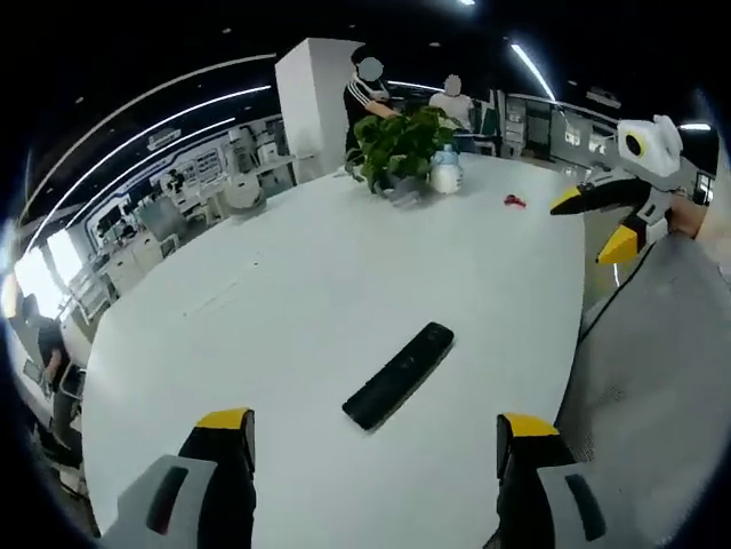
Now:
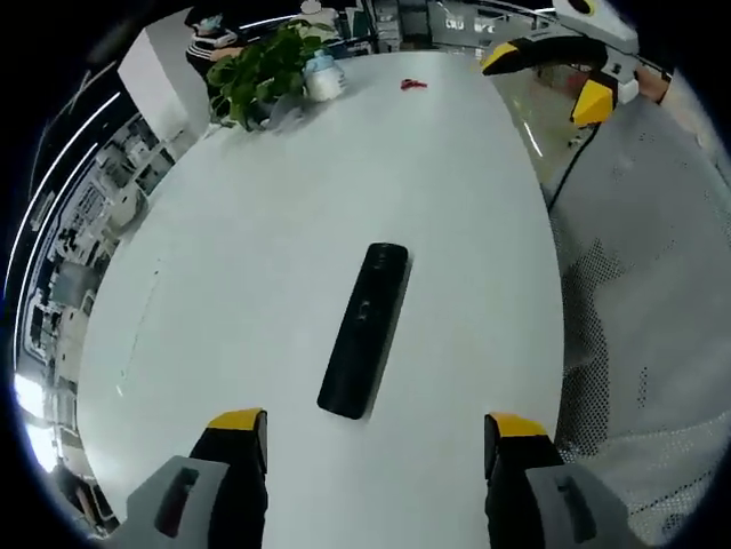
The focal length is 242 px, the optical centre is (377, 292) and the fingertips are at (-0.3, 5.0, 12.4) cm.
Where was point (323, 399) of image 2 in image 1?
[350, 405]
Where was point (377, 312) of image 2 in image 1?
[416, 368]
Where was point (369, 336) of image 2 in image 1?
[403, 379]
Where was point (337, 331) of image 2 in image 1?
[382, 367]
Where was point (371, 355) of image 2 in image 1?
[399, 391]
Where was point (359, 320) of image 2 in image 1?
[402, 366]
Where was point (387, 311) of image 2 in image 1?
[423, 369]
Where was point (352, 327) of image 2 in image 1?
[394, 368]
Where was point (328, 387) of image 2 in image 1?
[359, 398]
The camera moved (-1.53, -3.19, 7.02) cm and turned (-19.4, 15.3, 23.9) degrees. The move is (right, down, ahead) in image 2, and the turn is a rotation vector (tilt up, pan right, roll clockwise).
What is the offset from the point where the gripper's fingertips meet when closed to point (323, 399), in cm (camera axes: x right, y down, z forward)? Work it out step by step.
Same point in image 1: (350, 405)
Lens distortion: small
With the camera's turn undone = (350, 405) rotated by (19.4, -15.3, -23.9) degrees = (319, 334)
Shift in y = 334 - 399 = -65 px
Pixels from centre = 334 - 292 = 42 px
Depth = (focal length * move down - pixels from centre * move ahead) / shift = (242 * (-3.19) - 42 * 7.02) / (-65) = (-771.98 - 294.84) / (-65) = -1066.82 / (-65) = 16.4 cm
Right of the camera ≈ -4.0 cm
Down from the camera ≈ 8.0 cm
From the fingertips = (right, down, depth) - fingertips = (-4.0, 8.0, 16.4) - (-0.3, 5.0, 12.4) = (-3.7, 3.0, 4.0) cm
If I closed now, would that point be between the fingertips? no
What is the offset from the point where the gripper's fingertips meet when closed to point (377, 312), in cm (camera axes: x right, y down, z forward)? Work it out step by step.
Same point in image 1: (416, 368)
Lens distortion: too large to triangulate
Depth ≈ 19.5 cm
Right of the camera = (x - centre x) * depth / focal length = (377 - 377) * 19.5 / 242 = 0.0 cm
Down from the camera = (y - centre y) * depth / focal length = (312 - 292) * 19.5 / 242 = 1.6 cm
From the fingertips = (right, down, depth) - fingertips = (0.0, 1.6, 19.5) - (-0.3, 5.0, 12.4) = (0.3, -3.4, 7.1) cm
If I closed now, would that point be between the fingertips? no
